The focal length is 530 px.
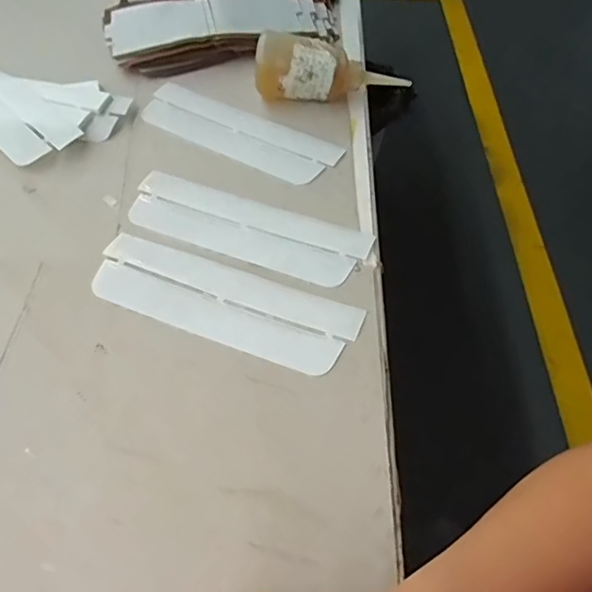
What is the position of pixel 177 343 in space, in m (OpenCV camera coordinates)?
(-0.093, 0.037, 0.419)

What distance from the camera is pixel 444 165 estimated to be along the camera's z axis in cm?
165.1

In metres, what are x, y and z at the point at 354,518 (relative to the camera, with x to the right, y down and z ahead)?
(0.038, 0.142, 0.341)

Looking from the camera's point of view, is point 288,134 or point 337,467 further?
point 288,134

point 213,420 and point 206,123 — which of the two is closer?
point 213,420

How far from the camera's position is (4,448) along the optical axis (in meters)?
0.368

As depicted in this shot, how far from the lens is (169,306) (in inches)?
17.31

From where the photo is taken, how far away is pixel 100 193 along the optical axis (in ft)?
1.695

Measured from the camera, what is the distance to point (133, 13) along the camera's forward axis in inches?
26.63

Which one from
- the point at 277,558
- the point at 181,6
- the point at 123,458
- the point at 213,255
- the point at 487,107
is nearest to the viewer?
the point at 277,558

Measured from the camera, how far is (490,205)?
1680 mm

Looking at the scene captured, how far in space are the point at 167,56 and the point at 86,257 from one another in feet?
1.001

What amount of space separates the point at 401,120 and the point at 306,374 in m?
1.351

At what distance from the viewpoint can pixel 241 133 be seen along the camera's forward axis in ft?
1.875

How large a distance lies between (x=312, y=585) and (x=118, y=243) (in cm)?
31.6

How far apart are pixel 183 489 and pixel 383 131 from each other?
135.2cm

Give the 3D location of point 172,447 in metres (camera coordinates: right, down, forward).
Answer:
(-0.088, 0.107, 0.376)

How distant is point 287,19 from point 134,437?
547 mm

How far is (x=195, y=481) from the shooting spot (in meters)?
0.362

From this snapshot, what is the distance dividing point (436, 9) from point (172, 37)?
6.984ft

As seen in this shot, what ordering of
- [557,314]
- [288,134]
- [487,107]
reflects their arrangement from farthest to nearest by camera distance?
1. [487,107]
2. [557,314]
3. [288,134]

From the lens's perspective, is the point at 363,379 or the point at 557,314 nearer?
the point at 363,379

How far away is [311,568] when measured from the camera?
1.073 feet
